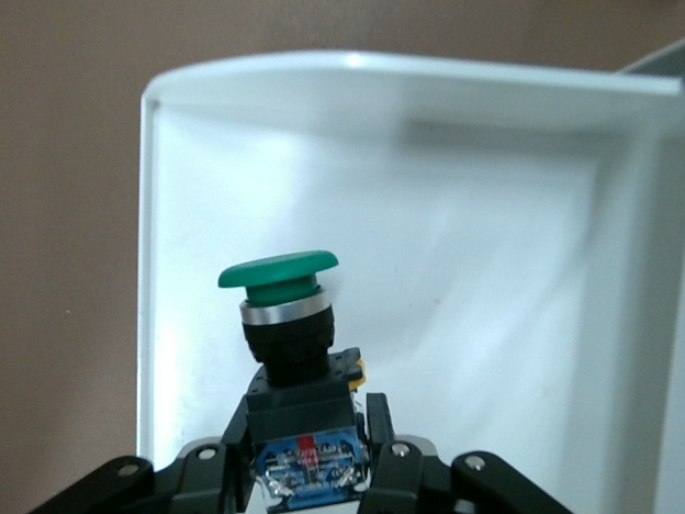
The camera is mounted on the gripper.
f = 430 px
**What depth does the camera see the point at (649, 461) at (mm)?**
About 229 mm.

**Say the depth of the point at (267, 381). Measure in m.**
Approximately 0.135 m.

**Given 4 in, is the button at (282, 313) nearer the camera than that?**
No.

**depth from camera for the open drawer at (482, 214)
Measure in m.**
Estimated at 0.239 m.

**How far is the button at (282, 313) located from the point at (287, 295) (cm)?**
roughly 0.6 cm

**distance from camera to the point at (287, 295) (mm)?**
The depth is 131 mm.

